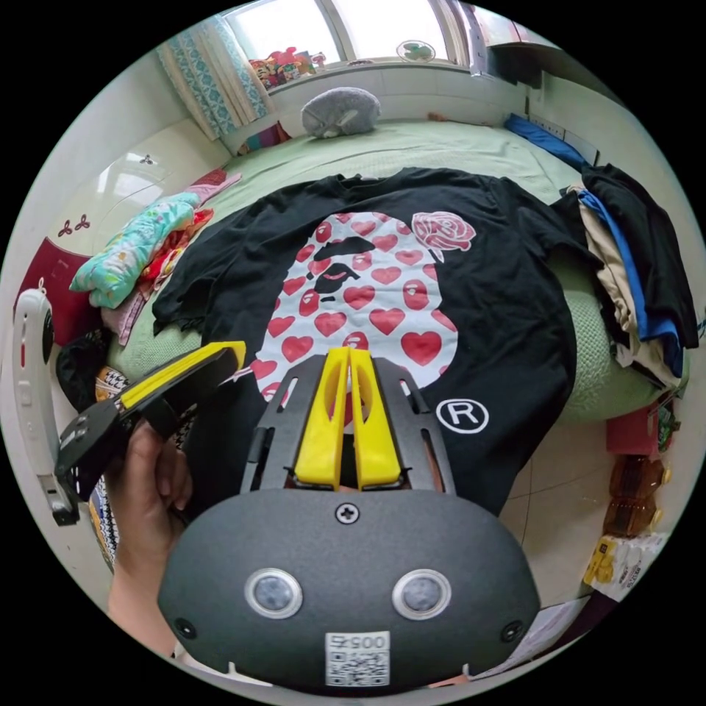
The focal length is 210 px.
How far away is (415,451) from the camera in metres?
0.07

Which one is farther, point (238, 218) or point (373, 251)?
point (238, 218)

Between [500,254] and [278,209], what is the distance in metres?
0.42

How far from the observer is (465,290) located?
208mm

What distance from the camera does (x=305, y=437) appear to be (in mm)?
71

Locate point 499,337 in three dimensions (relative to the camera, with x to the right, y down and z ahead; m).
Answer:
(0.153, -0.020, 0.180)

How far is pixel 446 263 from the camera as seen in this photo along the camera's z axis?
0.23 metres

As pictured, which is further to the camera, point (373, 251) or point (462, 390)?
point (373, 251)

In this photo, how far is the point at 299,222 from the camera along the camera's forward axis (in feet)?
1.06

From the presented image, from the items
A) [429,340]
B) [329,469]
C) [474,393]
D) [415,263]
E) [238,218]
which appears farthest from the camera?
[238,218]

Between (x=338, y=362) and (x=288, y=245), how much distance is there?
297 mm

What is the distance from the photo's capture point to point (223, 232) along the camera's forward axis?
0.36m

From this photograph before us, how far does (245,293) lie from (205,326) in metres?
0.09

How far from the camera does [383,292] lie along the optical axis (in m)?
0.23

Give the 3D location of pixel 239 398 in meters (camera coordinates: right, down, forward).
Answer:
(-0.124, 0.045, 0.209)

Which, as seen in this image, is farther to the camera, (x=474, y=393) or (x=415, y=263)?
(x=415, y=263)

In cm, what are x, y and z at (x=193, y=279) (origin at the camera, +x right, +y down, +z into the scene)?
(-32.9, -16.2, 34.0)

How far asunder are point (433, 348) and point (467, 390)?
0.05 m

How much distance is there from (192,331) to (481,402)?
443 millimetres

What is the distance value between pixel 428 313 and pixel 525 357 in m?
0.11

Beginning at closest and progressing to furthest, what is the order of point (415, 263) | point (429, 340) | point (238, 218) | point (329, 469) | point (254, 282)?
point (329, 469) → point (429, 340) → point (415, 263) → point (254, 282) → point (238, 218)

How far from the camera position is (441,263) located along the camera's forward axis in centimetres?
23.2

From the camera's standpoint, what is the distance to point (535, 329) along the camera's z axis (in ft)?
0.56
